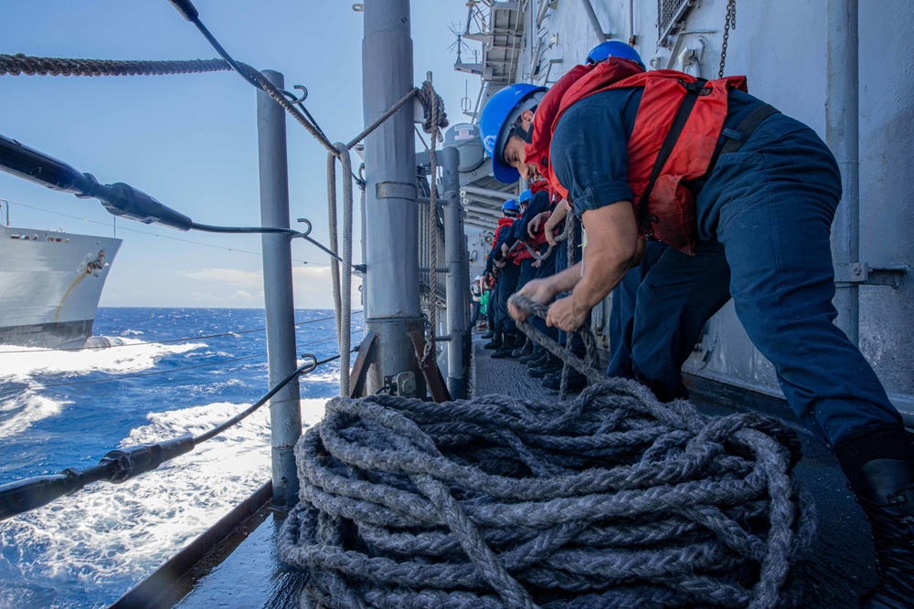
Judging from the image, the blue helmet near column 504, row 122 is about 0.29 metres long.
